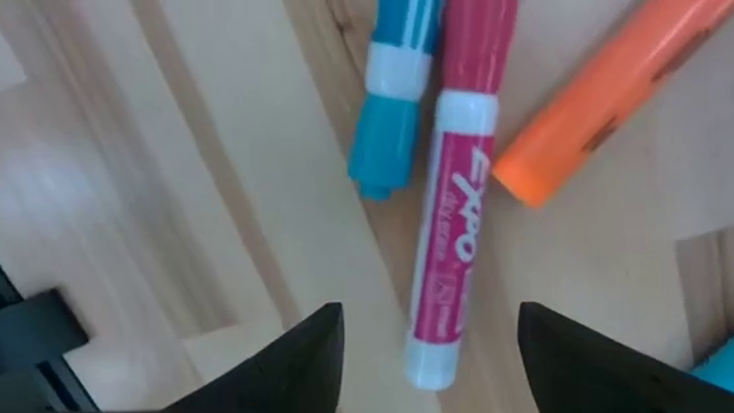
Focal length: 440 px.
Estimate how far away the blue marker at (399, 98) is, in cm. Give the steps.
Real span ≈ 1.4 cm
Edge pixels: (366, 92), (420, 102)
Apparent span = √((420 − 366)² + (102 − 92)²) = 55 px
Depth = focal length × real span / apparent span = 440 × 1.4 / 55 = 11.2 cm
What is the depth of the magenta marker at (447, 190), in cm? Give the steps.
Real span ≈ 1.6 cm
Edge pixels: (427, 187), (484, 196)
Apparent span = √((484 − 427)² + (196 − 187)²) = 58 px
Depth = focal length × real span / apparent span = 440 × 1.6 / 58 = 12.1 cm
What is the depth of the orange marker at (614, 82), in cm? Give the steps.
Real span ≈ 1.7 cm
Edge pixels: (589, 58), (638, 106)
Apparent span = √((638 − 589)² + (106 − 58)²) = 69 px
Depth = focal length × real span / apparent span = 440 × 1.7 / 69 = 10.8 cm
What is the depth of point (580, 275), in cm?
13.9
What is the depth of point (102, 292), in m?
0.16
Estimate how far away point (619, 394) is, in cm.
6.6
